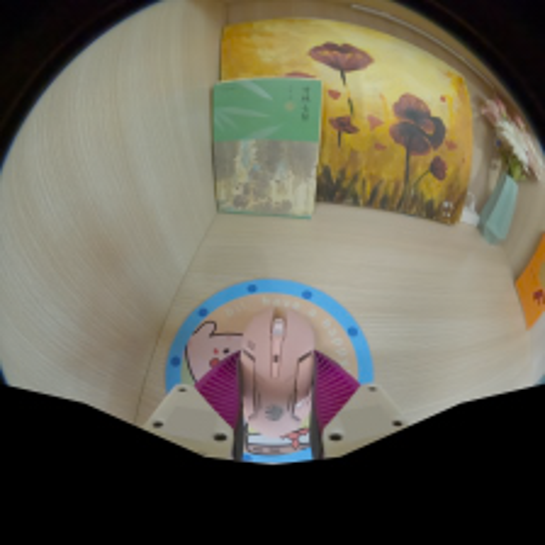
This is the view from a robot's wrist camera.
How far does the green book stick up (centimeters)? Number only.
20.8
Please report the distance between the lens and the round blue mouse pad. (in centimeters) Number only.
23.2
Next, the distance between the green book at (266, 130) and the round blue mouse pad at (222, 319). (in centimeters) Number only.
27.1
